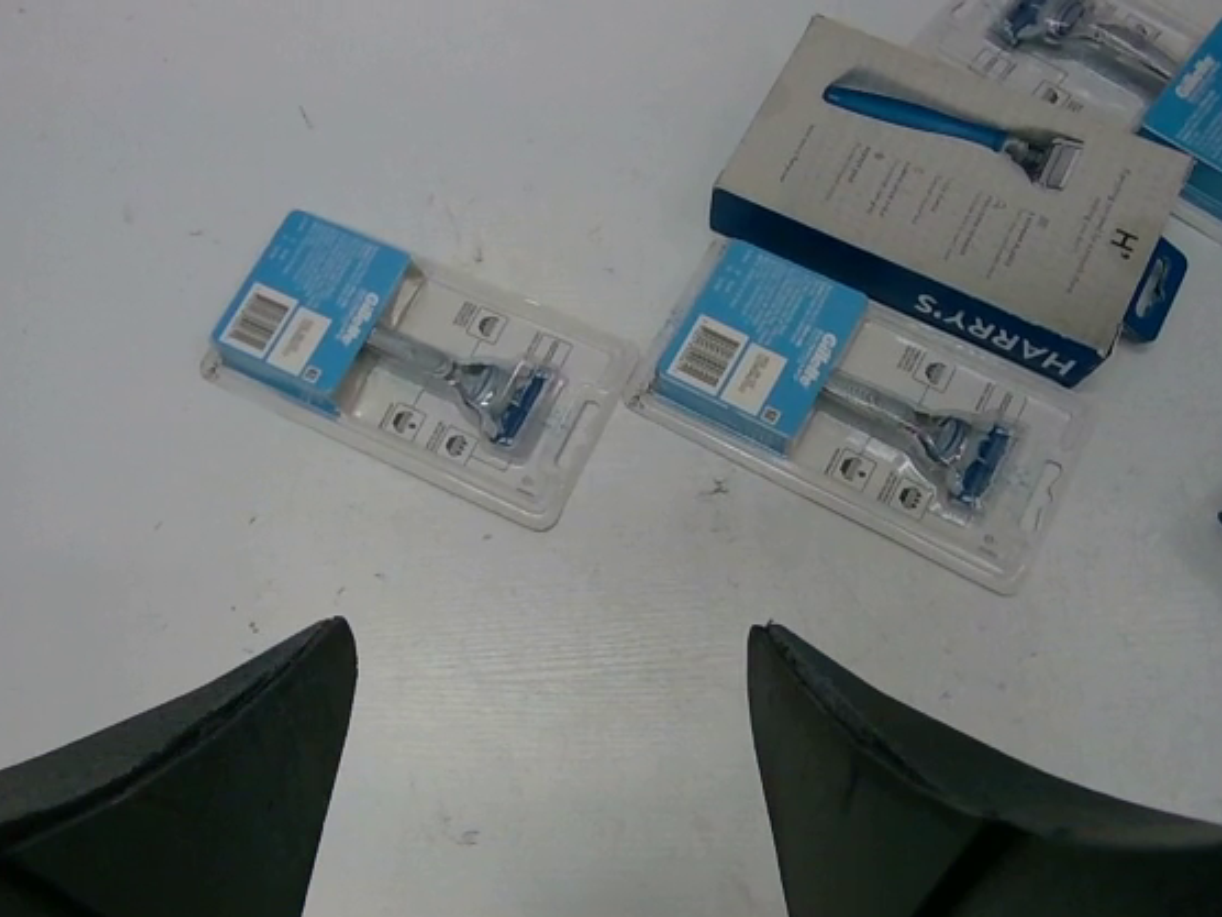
> To pick up the blue-and-grey cardboard razor box seen at x=994, y=214, how wide is it across (cm)? Round it. Answer in a sentence.
A grasp on the blue-and-grey cardboard razor box seen at x=994, y=214 requires a jaw opening of about 12 cm.
> Please estimate the real-world length of the blue-and-grey cardboard razor box seen at x=994, y=214, taking its longest visible dimension. Measure in cm. Round it. Answer in a sentence.
The longest side of the blue-and-grey cardboard razor box seen at x=994, y=214 is approximately 21 cm.
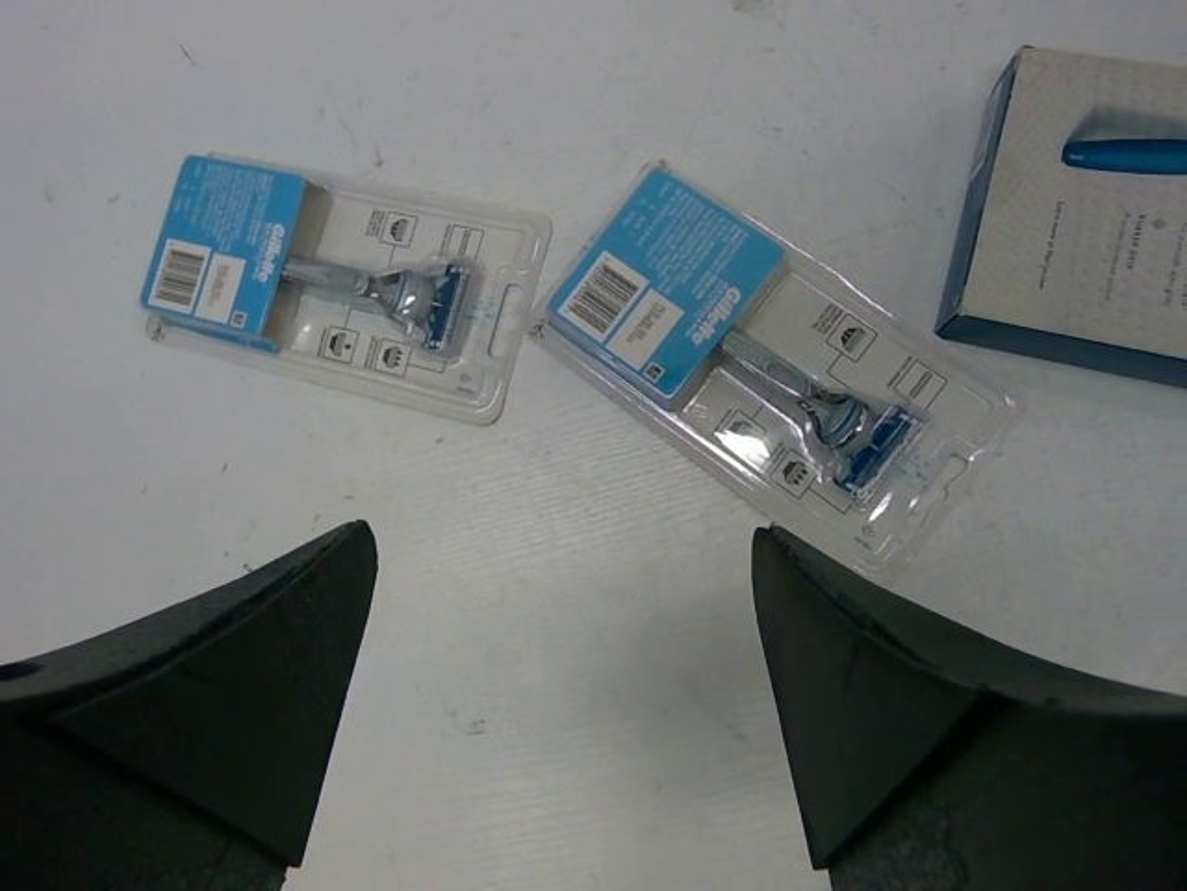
> To pick up the barcode seen at x=612, y=286, how wide is it across (cm)? Round it. Answer in a sentence.
A grasp on the barcode seen at x=612, y=286 requires a jaw opening of about 2 cm.
> Please estimate the real-world length of the barcode seen at x=612, y=286, taking its longest visible dimension. Measure in cm. Round it. Answer in a sentence.
The longest side of the barcode seen at x=612, y=286 is approximately 3 cm.
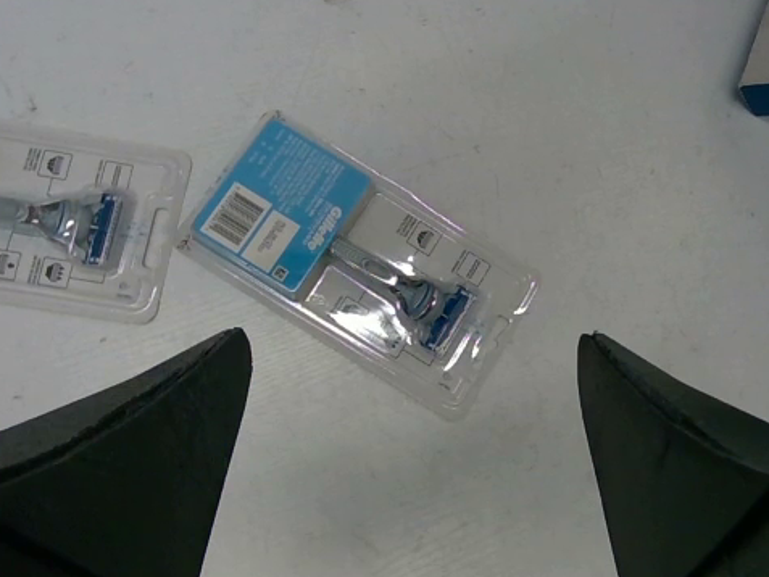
> To pick up the blue printed card seen at x=276, y=213, how wide is it across (cm)? Round it. Answer in a sentence.
A grasp on the blue printed card seen at x=276, y=213 requires a jaw opening of about 7 cm.
